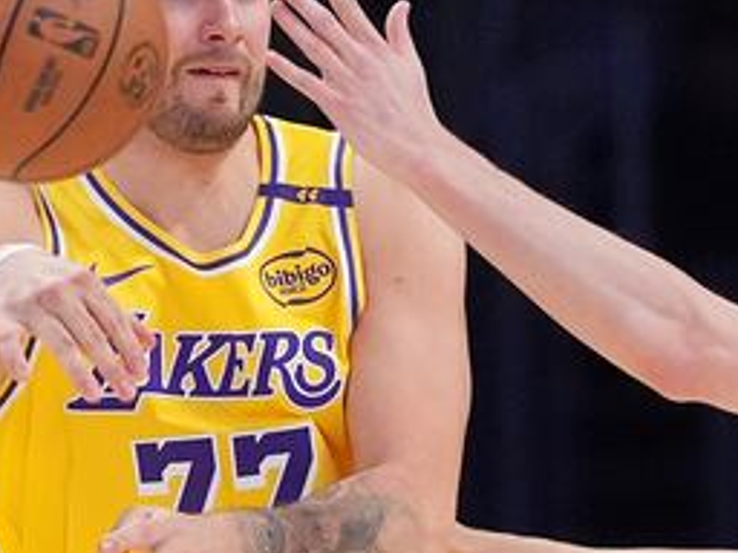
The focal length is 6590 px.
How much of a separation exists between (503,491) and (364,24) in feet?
32.4

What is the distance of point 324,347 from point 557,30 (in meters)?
11.0

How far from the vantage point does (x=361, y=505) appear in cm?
1172

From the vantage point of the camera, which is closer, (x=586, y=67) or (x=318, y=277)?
(x=318, y=277)

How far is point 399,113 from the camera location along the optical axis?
1093cm

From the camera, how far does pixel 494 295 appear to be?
21.4 meters

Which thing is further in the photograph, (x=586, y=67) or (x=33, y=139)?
(x=586, y=67)

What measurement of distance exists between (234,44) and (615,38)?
29.8 feet

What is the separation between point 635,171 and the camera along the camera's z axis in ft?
68.0

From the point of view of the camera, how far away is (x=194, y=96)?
12228 millimetres

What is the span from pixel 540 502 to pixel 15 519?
9.13m

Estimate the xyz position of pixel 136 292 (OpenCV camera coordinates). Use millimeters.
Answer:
(-422, 29, 12009)

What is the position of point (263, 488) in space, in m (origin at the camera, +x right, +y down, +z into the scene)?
(-0.19, 0.39, 12.01)

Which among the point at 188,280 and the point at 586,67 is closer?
the point at 188,280

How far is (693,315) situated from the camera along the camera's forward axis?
11.1 metres

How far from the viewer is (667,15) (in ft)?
75.7

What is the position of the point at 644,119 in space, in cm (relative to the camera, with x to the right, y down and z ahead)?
(88, -50, 2114)

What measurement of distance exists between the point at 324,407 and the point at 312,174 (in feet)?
2.09

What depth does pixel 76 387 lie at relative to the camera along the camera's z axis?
11.2 meters

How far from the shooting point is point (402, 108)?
11.0 metres

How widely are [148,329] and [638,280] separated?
3.82 ft
